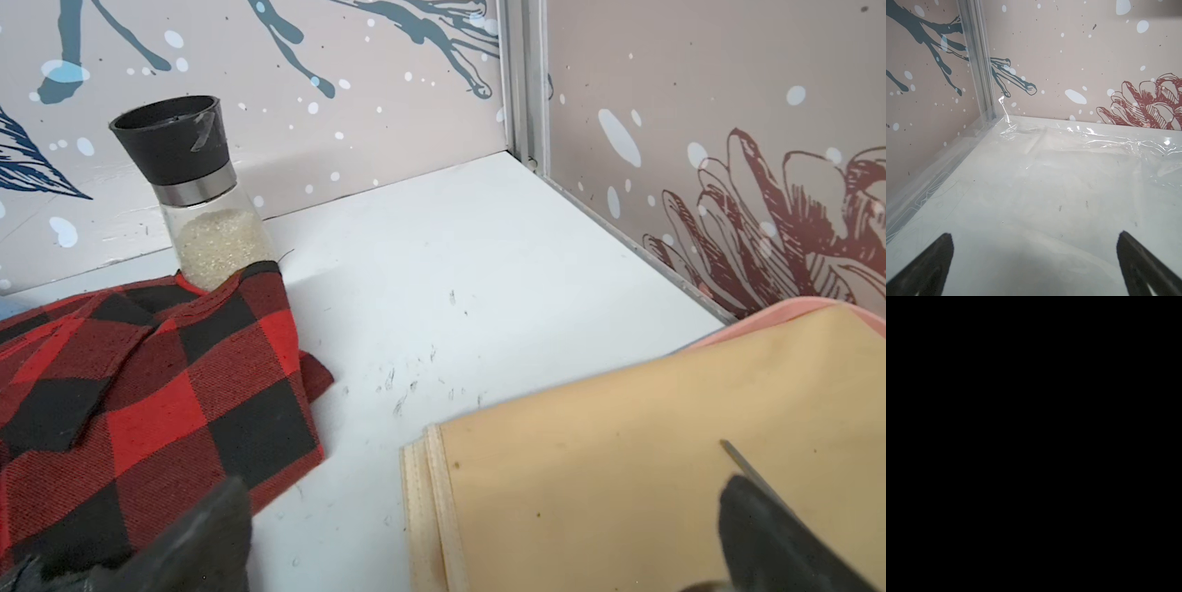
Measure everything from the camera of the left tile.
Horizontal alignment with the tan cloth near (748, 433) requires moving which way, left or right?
Right

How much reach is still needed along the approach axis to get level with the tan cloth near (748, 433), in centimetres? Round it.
10 cm

